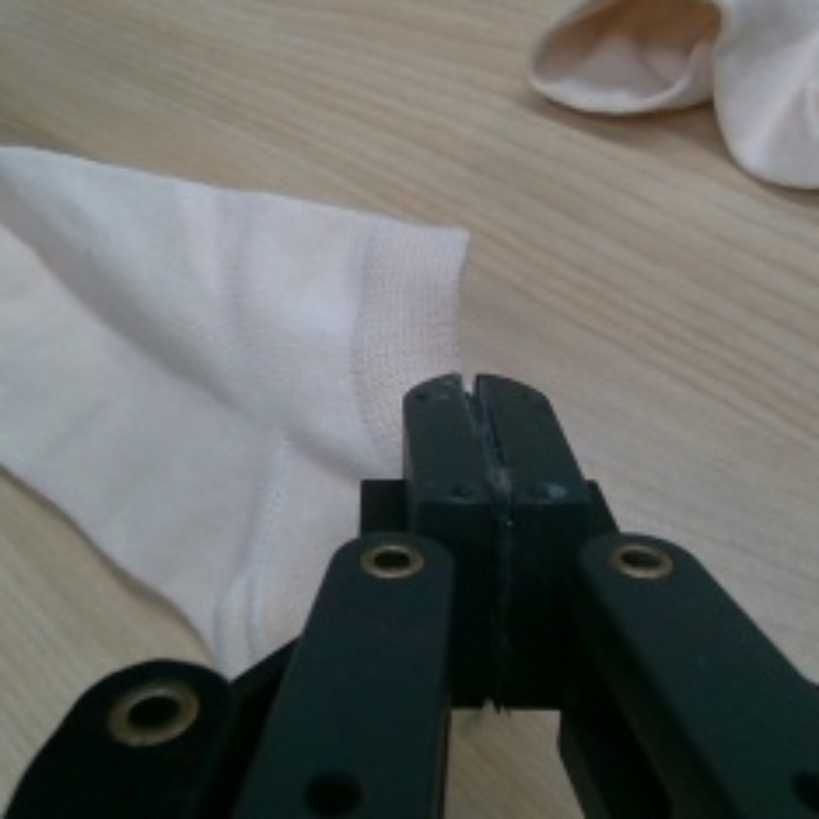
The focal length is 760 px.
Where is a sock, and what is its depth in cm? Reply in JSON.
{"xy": [169, 337], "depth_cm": 16.2}
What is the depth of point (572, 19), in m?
0.196
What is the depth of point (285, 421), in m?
0.139
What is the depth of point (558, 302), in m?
0.175
